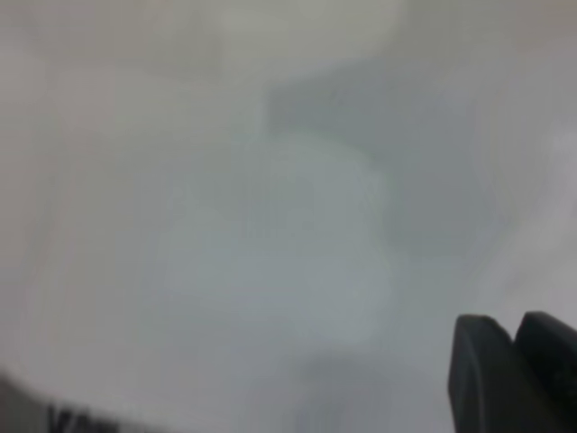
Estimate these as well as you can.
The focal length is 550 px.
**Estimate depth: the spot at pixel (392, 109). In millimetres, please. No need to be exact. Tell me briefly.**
Relative to the camera, the spot at pixel (392, 109) sits at a depth of 254 millimetres.

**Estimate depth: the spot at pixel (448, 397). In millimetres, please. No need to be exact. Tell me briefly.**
Relative to the camera, the spot at pixel (448, 397) sits at a depth of 117 millimetres.

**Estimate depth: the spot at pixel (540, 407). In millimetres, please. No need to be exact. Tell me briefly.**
Relative to the camera, the spot at pixel (540, 407) sits at a depth of 91 millimetres.

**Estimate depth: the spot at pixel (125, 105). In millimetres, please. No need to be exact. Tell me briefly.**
Relative to the camera, the spot at pixel (125, 105) sits at a depth of 257 millimetres.

